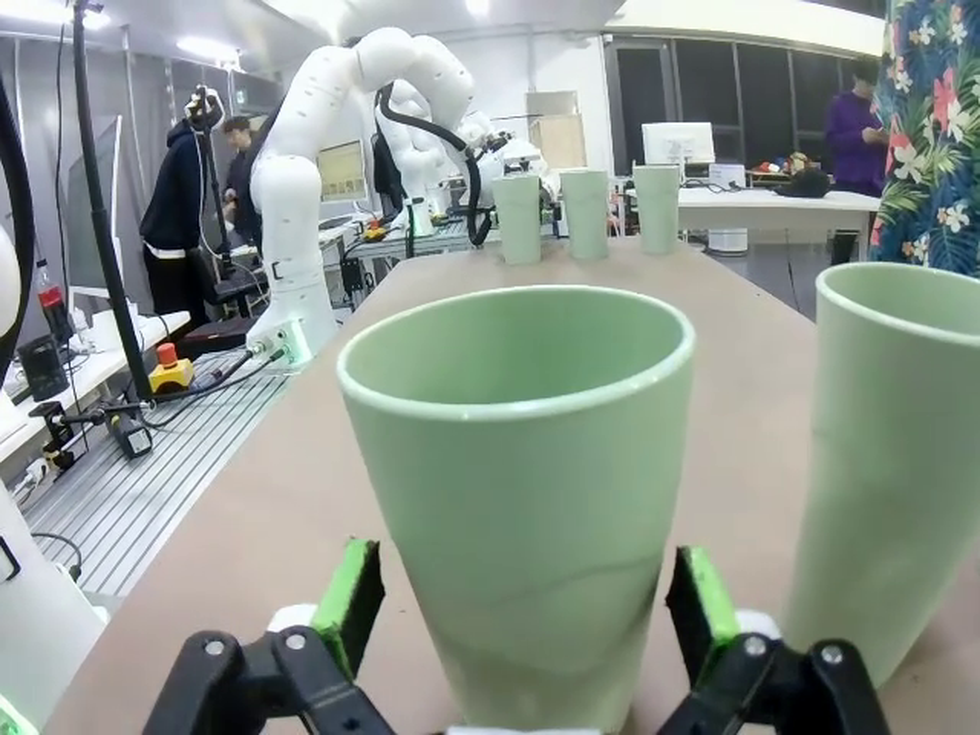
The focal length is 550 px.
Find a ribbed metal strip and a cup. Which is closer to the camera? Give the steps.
Ribbed metal strip: at (117, 506), depth ~ 62.8 cm
Cup: at (522, 452), depth ~ 10.0 cm
Depths: 10.0 < 62.8
Answer: cup
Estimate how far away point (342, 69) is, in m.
0.93
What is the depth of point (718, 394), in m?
0.45
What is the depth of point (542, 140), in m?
2.39
